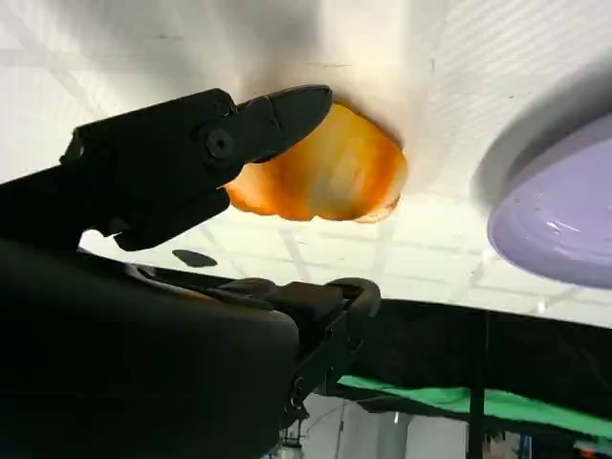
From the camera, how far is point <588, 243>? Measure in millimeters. approximately 233 mm
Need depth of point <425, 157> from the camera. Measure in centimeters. approximately 20.0 cm
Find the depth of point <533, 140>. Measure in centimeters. approximately 17.0 cm
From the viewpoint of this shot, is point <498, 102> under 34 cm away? yes
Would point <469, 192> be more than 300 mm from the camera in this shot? no
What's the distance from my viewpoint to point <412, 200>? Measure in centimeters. approximately 24.5 cm
